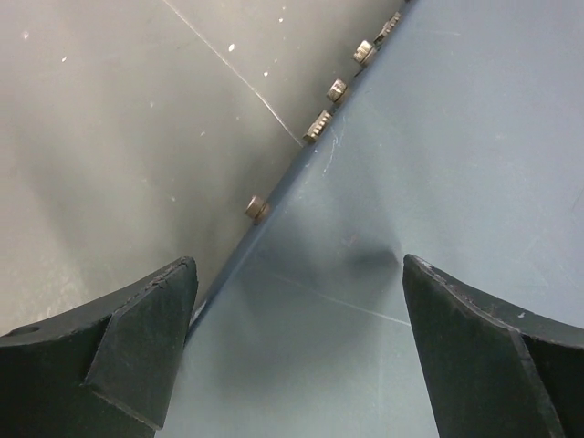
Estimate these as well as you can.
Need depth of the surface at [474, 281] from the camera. About 16.6 centimeters.
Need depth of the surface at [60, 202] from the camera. About 16.0 centimeters.
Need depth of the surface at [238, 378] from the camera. About 13.9 centimeters.
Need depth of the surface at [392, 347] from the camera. About 15.7 centimeters.
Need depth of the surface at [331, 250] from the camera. About 14.6 centimeters.
